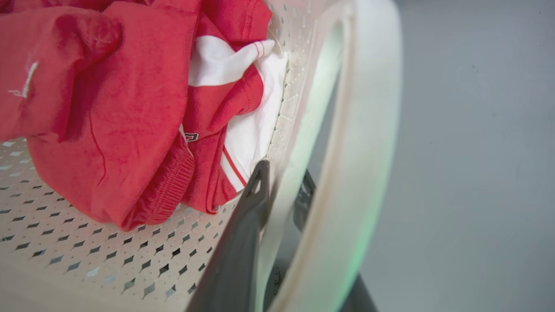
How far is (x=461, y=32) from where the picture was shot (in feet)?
1.26

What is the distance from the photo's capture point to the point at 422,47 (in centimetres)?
38.8

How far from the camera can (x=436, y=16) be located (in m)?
0.39

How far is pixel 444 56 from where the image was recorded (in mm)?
386

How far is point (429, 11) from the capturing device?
0.39 metres

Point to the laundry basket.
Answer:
(87, 256)

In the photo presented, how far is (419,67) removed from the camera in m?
0.39
